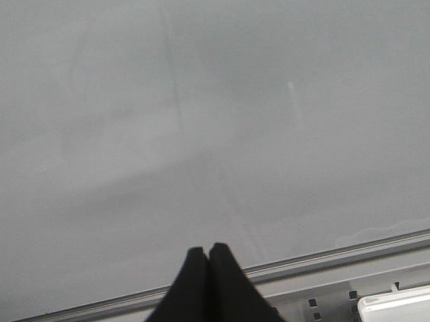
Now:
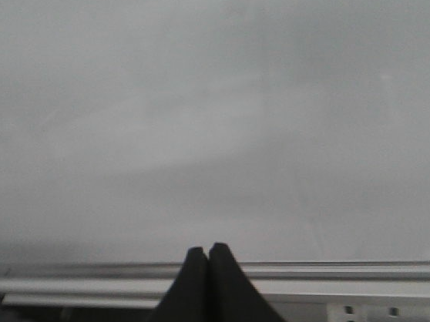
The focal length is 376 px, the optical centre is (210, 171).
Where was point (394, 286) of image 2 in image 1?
[313, 277]
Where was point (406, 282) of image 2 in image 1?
[322, 271]
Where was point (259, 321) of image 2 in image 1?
on the gripper
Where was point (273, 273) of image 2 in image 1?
hidden
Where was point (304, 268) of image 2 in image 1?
hidden
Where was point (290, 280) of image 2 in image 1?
hidden
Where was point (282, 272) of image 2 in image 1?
hidden
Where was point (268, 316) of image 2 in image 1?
on the gripper
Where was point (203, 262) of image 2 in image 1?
on the gripper
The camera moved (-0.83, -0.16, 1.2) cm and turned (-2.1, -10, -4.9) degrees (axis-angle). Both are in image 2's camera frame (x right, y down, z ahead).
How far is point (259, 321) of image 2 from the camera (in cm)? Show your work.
Match in image 1: it moves with the camera, so can't triangulate
Estimated depth ≈ 7.4 cm
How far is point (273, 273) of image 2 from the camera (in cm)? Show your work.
Match in image 1: hidden, so can't triangulate
Estimated depth ≈ 32.9 cm
